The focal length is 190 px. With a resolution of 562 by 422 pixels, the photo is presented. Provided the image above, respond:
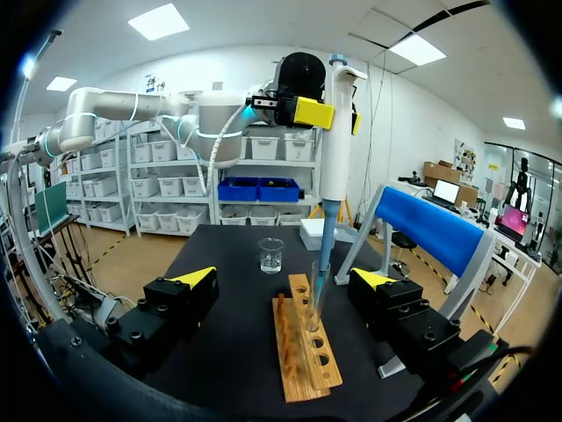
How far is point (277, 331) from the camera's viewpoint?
0.291 meters

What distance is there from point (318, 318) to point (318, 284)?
0.072 metres

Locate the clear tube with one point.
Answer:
[313,302]

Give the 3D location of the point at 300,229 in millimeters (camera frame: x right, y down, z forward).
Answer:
(59, 87, 694)

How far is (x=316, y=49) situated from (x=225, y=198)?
7.773 ft

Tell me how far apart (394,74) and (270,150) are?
8.405ft

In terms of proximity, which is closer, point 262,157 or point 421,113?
point 262,157

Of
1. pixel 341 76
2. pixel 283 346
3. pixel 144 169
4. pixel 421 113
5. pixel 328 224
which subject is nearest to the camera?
pixel 341 76

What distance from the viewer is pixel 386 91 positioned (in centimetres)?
218.6

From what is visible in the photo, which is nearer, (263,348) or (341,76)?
(341,76)

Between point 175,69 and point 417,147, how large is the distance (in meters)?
4.047

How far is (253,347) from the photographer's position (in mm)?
261

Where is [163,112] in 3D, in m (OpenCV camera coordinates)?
(-0.441, -0.338, 0.506)

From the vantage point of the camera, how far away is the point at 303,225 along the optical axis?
66.3 centimetres

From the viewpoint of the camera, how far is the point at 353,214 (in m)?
2.700

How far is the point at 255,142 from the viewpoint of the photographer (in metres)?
1.781

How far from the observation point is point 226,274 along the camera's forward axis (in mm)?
467

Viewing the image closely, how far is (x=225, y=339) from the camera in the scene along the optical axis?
27.0cm
